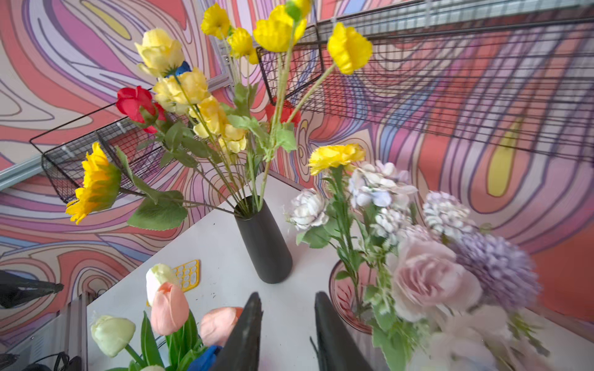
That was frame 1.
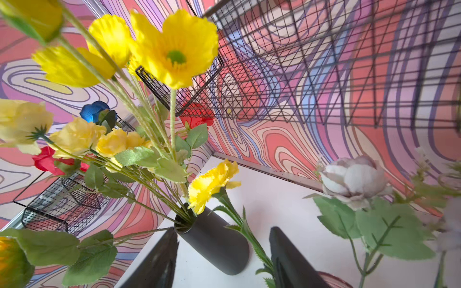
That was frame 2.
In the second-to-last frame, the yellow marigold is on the left.
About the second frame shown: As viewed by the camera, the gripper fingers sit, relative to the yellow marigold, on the right.
